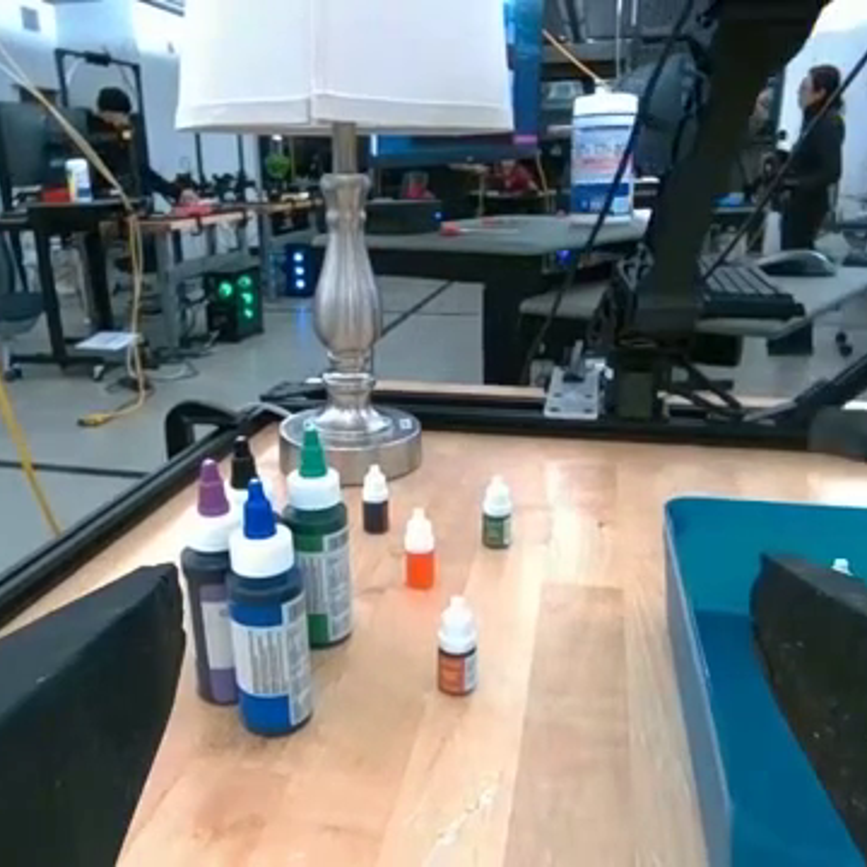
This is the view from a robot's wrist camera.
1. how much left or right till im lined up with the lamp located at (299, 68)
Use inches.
Left 2.6 inches
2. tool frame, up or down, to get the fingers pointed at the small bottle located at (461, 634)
Down
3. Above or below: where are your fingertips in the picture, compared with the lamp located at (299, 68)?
Below
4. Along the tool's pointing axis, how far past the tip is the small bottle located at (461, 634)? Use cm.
23.1 centimetres
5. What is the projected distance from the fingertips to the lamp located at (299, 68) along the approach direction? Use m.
0.422 metres
